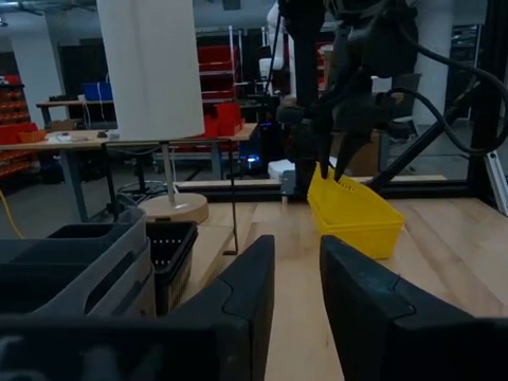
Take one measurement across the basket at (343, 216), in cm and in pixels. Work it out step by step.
True size ≈ 16.5 cm
Opposite edges: (308, 193), (398, 234)
Size in the image = √((398 - 308)² + (234 - 193)²) = 99 px
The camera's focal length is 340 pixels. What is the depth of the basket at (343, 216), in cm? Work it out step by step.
Depth = focal length × true size / size in the image = 340 × 16.5 / 99 = 56.7 cm
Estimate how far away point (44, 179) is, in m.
3.90
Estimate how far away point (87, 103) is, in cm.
455.4
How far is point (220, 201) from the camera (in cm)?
79.9
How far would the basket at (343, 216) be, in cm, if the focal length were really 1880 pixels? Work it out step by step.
Depth = focal length × true size / size in the image = 1880 × 16.5 / 99 = 313.3 cm
